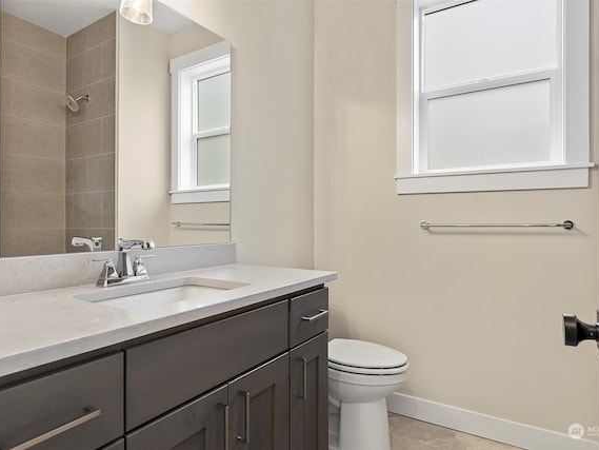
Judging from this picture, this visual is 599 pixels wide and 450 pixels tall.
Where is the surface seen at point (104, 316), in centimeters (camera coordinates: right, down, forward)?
(-43, 20, 85)

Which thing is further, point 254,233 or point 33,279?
point 254,233

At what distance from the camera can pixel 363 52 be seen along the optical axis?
2.25 metres

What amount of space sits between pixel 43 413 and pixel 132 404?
0.17 metres

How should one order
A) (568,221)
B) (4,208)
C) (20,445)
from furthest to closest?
(568,221), (4,208), (20,445)

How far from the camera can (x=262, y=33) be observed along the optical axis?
214 cm

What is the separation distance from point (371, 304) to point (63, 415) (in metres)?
1.76

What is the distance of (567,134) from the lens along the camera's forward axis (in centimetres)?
168

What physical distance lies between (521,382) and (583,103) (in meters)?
1.31

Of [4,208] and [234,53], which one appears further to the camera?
[234,53]

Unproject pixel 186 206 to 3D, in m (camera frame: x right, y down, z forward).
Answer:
(-0.50, -0.08, 1.71)

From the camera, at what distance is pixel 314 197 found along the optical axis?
8.03 ft

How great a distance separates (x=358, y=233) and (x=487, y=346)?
0.90m

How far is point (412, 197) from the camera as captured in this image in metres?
2.08

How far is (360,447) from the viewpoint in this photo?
5.56ft

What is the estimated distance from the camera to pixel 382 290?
2.18 m

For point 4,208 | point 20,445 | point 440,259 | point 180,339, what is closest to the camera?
point 20,445

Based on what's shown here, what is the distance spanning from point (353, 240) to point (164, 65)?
1.34 meters

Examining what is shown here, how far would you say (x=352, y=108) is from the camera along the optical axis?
2.28m

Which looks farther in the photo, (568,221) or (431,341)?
(431,341)

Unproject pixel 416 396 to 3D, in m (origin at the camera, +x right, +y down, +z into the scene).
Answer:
(0.65, 0.95, 2.09)

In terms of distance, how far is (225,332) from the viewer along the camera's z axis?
3.38 feet

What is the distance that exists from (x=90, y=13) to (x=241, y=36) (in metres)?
0.82
